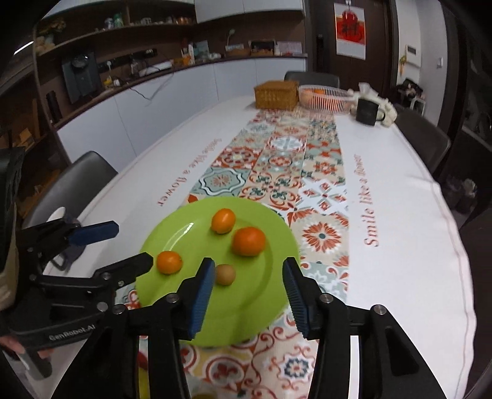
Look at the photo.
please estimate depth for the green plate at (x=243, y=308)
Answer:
About 19.0 centimeters.
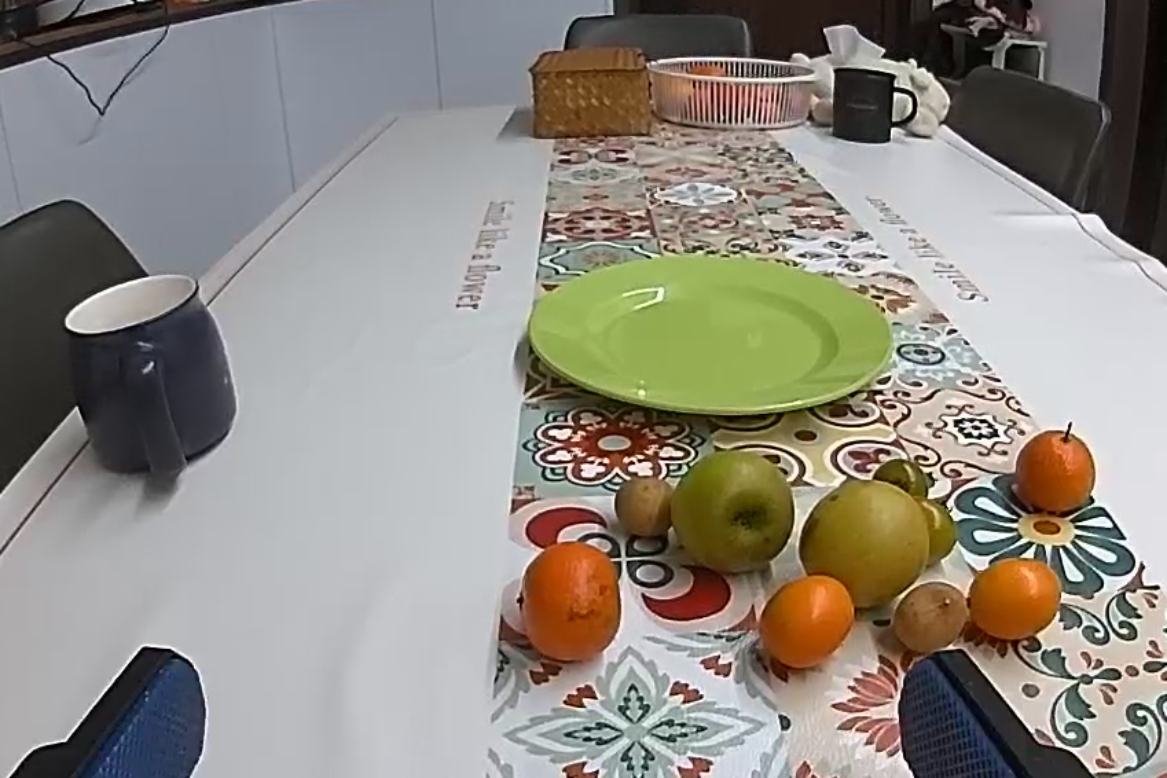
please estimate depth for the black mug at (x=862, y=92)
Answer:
About 101.4 centimeters.
